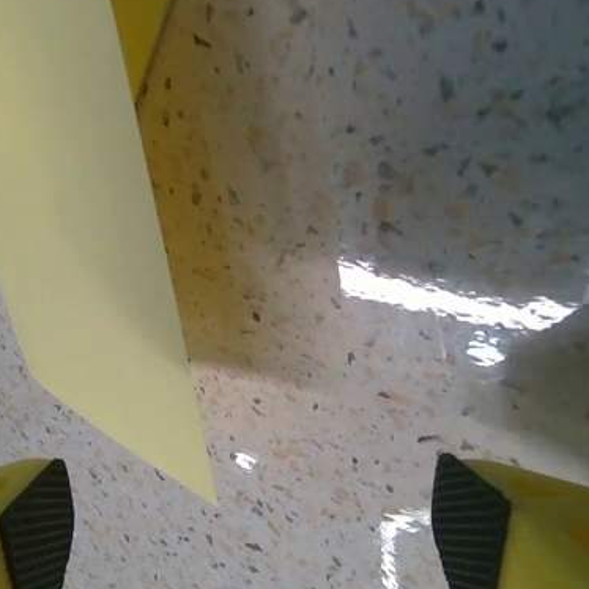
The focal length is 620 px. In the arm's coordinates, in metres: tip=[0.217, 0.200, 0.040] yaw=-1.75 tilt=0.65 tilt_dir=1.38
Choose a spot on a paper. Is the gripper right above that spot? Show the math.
Paper: pixel (54, 159)
Spot straight below the gripper: (360, 380)
Error right in the picture ≈ -0.061 m
Error up in the picture ≈ 0.038 m
Picture right, in the arm's axes = (cos(yaw), sin(yaw)) = (cos(-1.75), sin(-1.75)) = (-0.178, -0.984)
Picture up, in the arm's axes = (-sin(yaw), cos(yaw)) = (0.984, -0.178)
Move = error right × picture right + error up × picture up = -0.061 × (-0.178, -0.984) + 0.038 × (0.984, -0.178) = (0.048, 0.053) m
New position = tip + move = (0.217, 0.200) + (0.048, 0.053) = (0.265, 0.253) m
Length of the move = √(0.048² + 0.053²) = 0.072 m
Lined up (within 0.02 m)? 0.072 ≥ 0.02, so no
